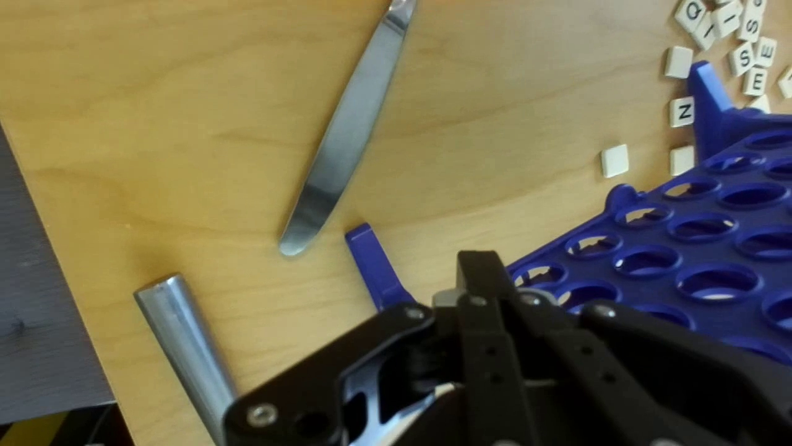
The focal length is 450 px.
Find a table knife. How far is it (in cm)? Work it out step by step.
Pixel: (352, 123)
Endpoints: (331, 119), (369, 136)
Span in pixels = √((369 − 331)² + (136 − 119)²) = 42 px
Real span ≈ 2.2 cm
Distance = focal length × real span ÷ span in pixels = 450 × 2.2 ÷ 42 = 23.6 cm
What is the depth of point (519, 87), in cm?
27.5
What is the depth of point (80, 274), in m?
0.22
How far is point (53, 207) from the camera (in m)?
0.21
